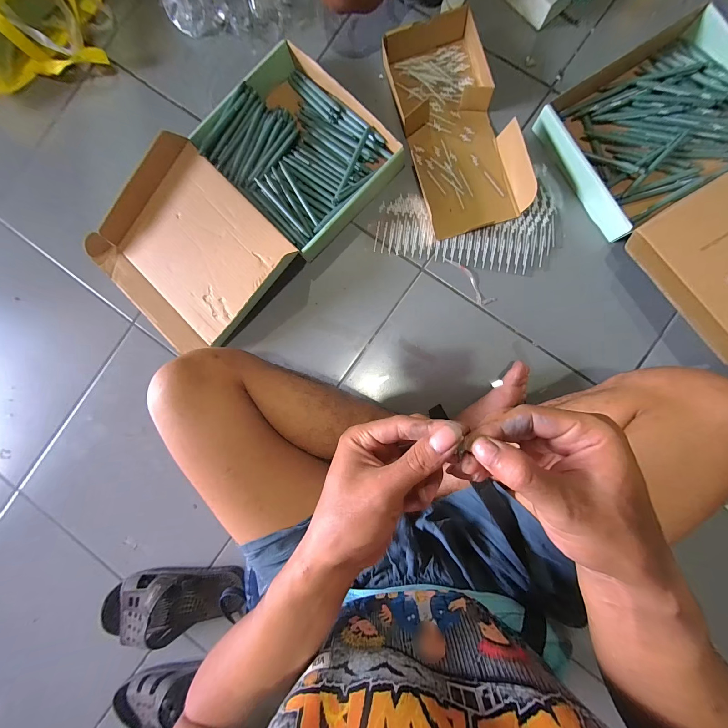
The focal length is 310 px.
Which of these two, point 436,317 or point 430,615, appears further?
point 436,317

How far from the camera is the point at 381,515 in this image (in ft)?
0.641

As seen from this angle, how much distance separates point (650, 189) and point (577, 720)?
2.359 feet

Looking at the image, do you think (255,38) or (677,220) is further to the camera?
(255,38)

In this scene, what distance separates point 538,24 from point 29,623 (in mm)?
1559

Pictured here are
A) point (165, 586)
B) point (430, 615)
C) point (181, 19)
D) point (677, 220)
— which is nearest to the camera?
point (430, 615)

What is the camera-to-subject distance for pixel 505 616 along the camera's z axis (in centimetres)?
33.6

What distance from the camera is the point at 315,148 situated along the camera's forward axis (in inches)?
22.51

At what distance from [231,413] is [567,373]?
1.771 ft

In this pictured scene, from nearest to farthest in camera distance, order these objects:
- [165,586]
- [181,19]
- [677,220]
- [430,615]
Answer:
[430,615] → [677,220] → [165,586] → [181,19]

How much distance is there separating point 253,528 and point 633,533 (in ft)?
1.263

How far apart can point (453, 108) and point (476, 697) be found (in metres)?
0.798

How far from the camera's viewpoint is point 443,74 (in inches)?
22.57

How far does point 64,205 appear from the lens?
689 millimetres

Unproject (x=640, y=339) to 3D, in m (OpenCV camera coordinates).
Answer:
(0.484, -0.043, 0.542)

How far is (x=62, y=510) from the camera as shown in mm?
606

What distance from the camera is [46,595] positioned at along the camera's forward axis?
0.677 meters

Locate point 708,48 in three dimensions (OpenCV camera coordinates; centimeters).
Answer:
(57.0, -52.3, 51.2)

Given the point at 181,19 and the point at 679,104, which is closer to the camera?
the point at 679,104

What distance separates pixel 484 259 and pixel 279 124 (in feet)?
1.453

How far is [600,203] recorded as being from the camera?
512 millimetres

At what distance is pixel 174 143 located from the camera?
0.544m

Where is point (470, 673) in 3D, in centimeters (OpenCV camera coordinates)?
(8.5, 24.6, 24.6)
